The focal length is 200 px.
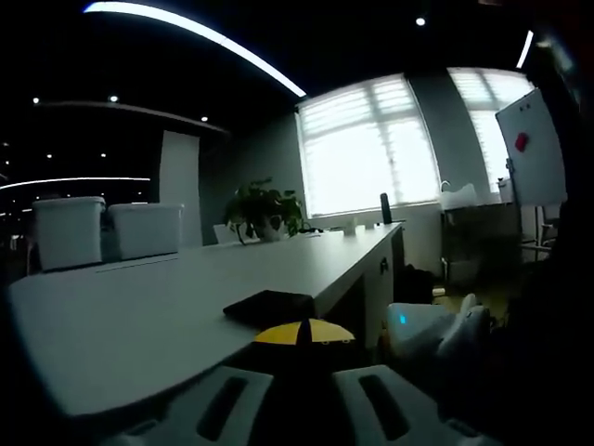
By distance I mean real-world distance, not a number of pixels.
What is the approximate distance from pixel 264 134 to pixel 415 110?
2.36 metres

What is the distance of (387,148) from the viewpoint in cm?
205.6

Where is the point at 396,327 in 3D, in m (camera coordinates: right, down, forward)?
(0.055, 0.059, 0.094)

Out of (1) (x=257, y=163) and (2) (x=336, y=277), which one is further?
(1) (x=257, y=163)

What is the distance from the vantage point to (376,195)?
2.17 metres

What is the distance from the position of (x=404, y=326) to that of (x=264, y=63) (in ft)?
7.73

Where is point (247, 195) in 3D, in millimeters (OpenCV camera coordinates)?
(-287, -157, 969)

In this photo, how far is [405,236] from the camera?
1.99m

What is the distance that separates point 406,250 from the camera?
198.0 centimetres

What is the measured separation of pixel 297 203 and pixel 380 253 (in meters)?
0.67

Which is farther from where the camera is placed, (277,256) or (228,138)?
(228,138)

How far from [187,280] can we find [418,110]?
2.68 m

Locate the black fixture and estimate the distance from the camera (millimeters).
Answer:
(268, 305), 135 millimeters

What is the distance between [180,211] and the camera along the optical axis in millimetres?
827

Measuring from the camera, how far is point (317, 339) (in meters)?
0.08

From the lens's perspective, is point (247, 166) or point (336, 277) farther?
point (247, 166)

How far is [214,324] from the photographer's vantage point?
11.4 cm

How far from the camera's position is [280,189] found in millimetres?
2853
